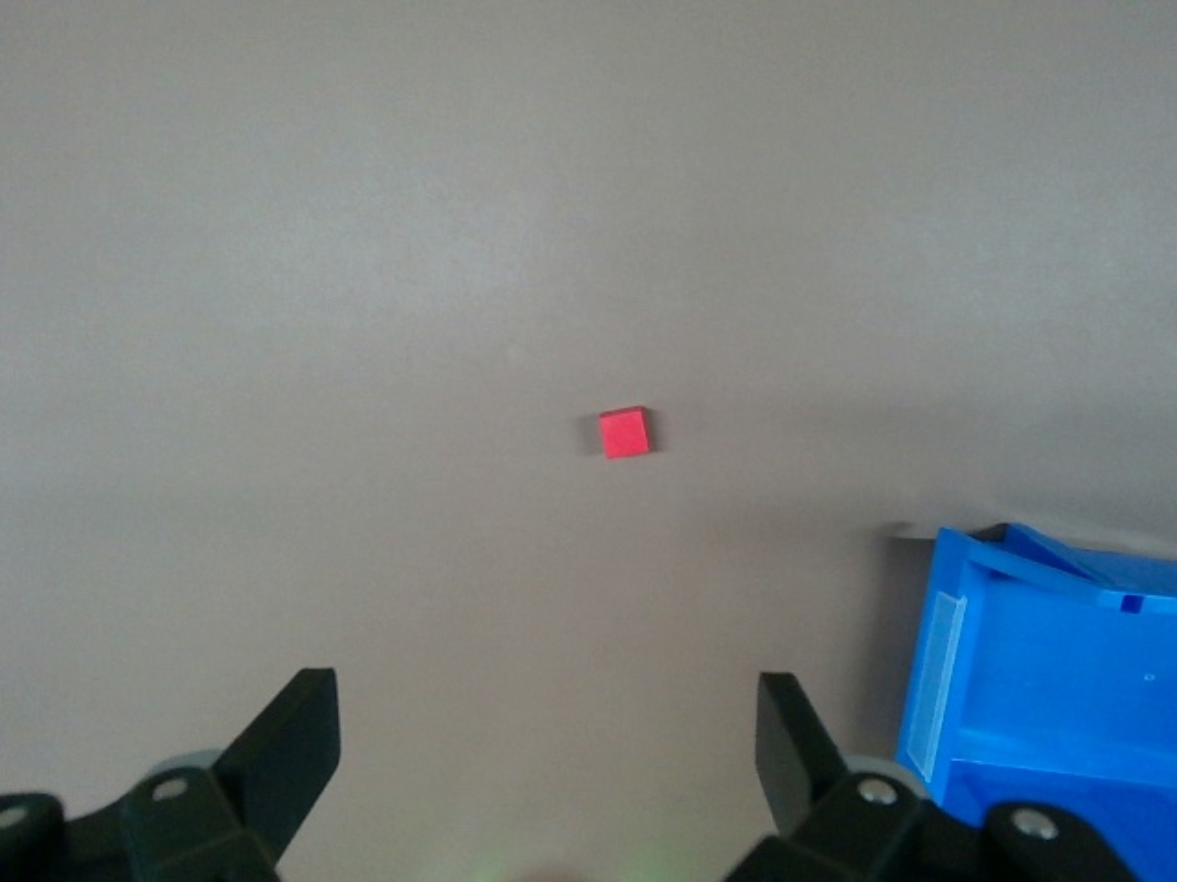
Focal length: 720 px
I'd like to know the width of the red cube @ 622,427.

3.8 cm

